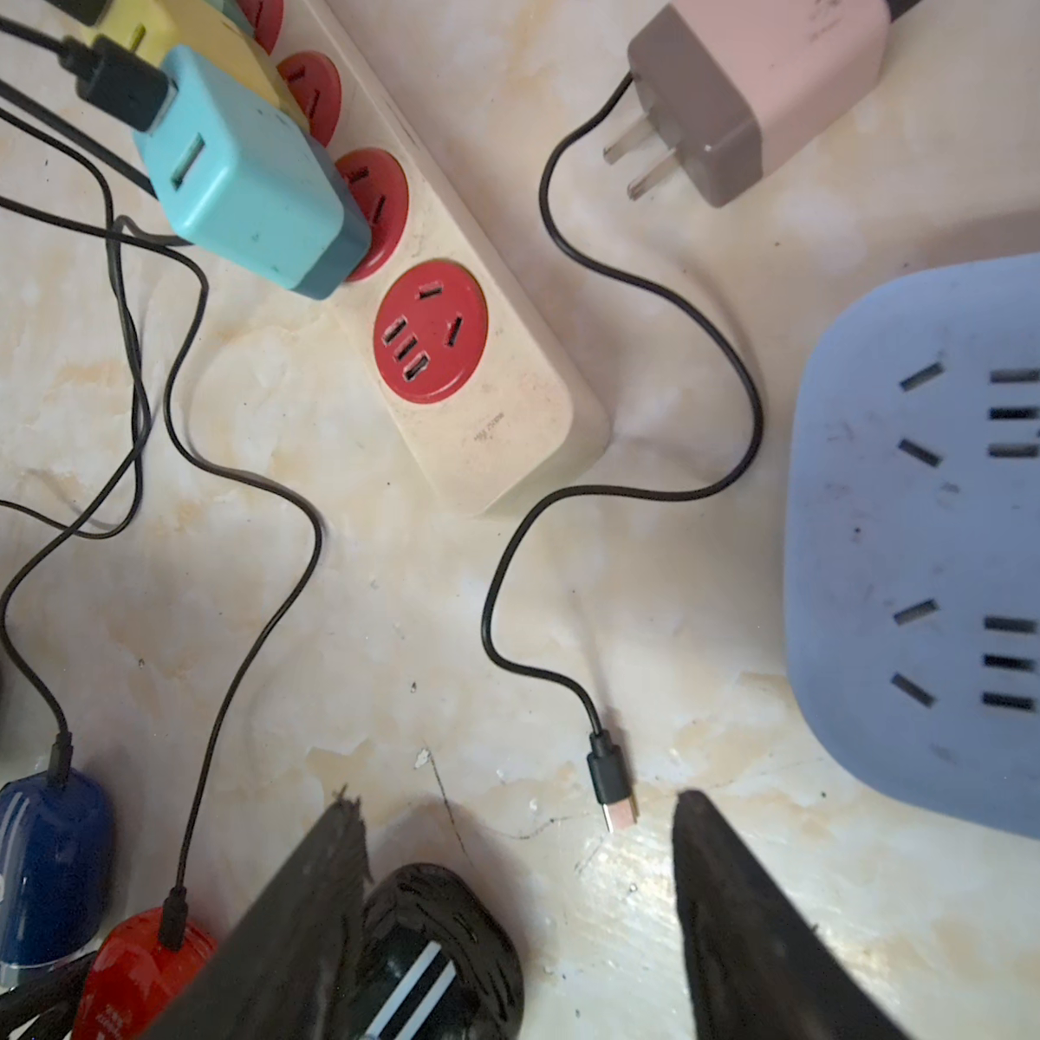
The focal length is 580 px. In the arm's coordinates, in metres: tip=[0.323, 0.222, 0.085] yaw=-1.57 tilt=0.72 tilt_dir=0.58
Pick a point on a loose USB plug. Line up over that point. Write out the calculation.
Loose USB plug: at (606, 773)
Where the gripper would land: (636, 729)
Error right in the image ≈ -0.007 m
Error up in the image ≈ -0.010 m
Image right, in the arm's axes = (cos(yaw), sin(yaw)) = (cos(-1.57), sin(-1.57)) = (0.001, -1.000)
Image up, in the arm's axes = (-sin(yaw), cos(yaw)) = (1.000, 0.001)
Move = error right × image right + error up × image up = -0.007 × (0.001, -1.000) + (-0.010) × (1.000, 0.001) = (-0.010, 0.007) m
New position = tip + move = (0.323, 0.222) + (-0.010, 0.007) = (0.313, 0.229) m
Length of the move = √((-0.010)² + 0.007²) = 0.012 m
Lined up to begin with (within 0.02 m)? 0.012 < 0.02, so yes
